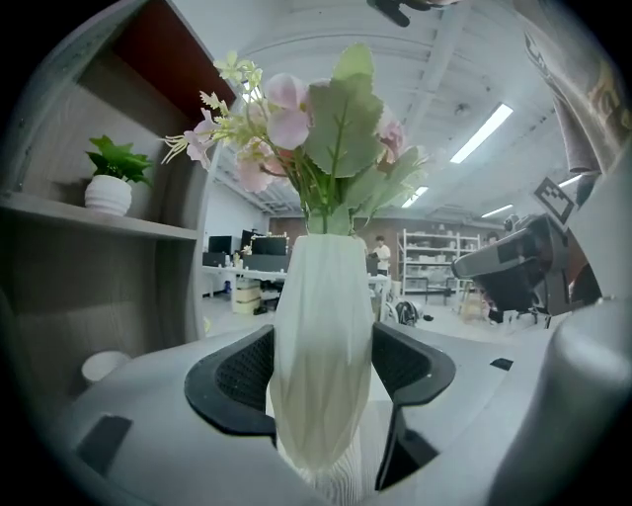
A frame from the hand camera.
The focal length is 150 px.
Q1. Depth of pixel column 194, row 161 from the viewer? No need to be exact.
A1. about 7 inches

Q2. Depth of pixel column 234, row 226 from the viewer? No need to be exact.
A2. about 144 inches

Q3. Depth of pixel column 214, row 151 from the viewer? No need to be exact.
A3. about 7 inches

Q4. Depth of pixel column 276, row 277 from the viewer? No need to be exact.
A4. about 83 inches

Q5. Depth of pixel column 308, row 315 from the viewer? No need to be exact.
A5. about 3 inches

